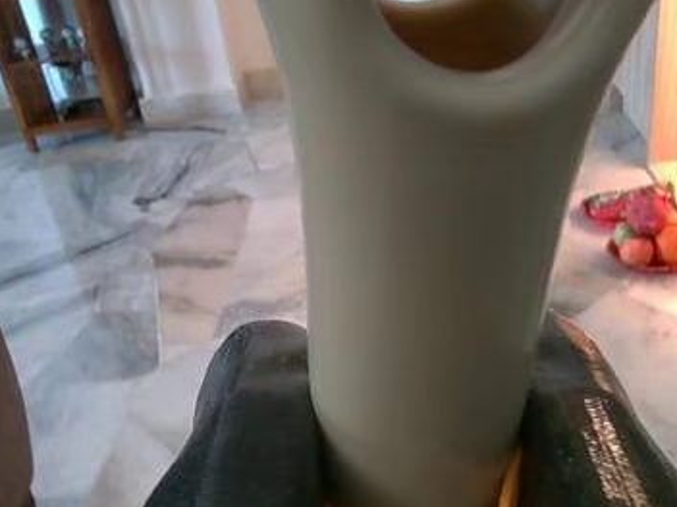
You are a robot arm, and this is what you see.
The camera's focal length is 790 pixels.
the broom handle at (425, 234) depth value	5.9 cm
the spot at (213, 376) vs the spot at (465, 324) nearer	The spot at (465, 324)
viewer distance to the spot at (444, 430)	6.6 cm
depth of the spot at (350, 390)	6.7 cm
